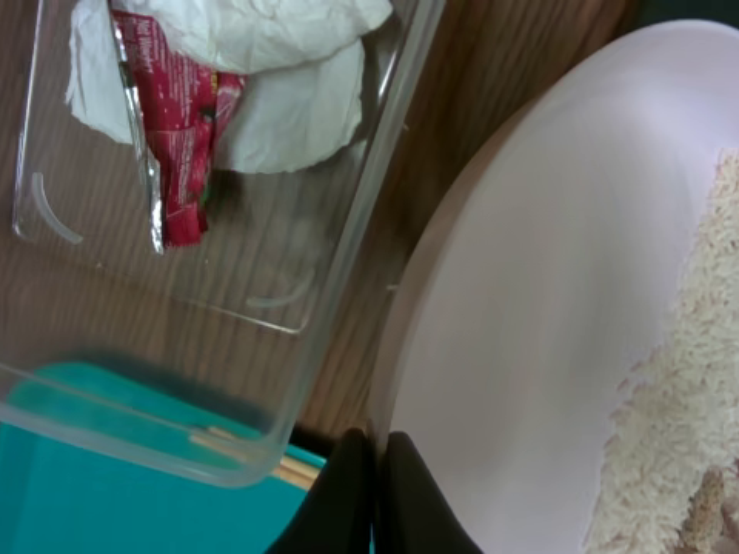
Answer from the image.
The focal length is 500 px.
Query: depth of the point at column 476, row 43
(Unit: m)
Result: 0.211 m
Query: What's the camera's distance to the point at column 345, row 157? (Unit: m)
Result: 0.228 m
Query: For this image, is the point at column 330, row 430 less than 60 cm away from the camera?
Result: Yes
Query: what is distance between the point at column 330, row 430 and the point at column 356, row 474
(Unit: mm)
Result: 203 mm
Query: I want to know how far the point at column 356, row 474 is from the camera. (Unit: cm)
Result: 7.5 cm
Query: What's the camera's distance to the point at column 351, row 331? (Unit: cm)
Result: 25.3 cm
